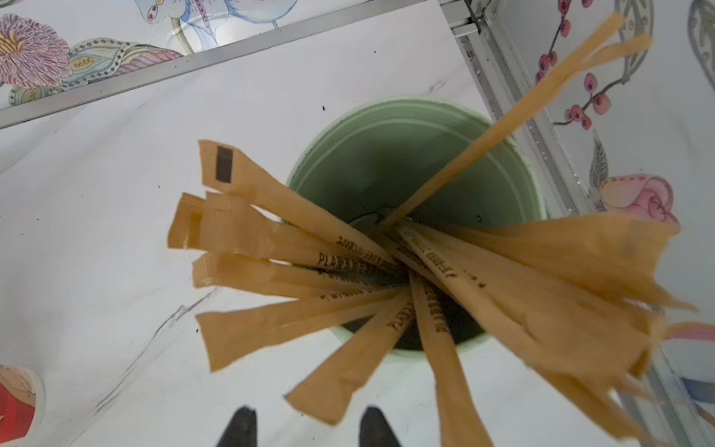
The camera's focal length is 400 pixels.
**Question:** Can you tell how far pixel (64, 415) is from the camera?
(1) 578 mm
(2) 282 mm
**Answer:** 2

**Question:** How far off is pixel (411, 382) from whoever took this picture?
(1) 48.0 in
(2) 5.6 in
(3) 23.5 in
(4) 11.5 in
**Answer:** 4

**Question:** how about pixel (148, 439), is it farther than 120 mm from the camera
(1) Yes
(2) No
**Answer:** 1

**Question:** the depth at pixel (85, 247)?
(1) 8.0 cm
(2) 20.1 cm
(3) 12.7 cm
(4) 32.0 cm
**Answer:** 4

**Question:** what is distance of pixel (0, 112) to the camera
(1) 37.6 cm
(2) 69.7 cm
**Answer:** 1

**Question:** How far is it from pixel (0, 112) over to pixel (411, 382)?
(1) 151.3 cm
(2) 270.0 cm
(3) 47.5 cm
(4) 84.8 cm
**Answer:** 3

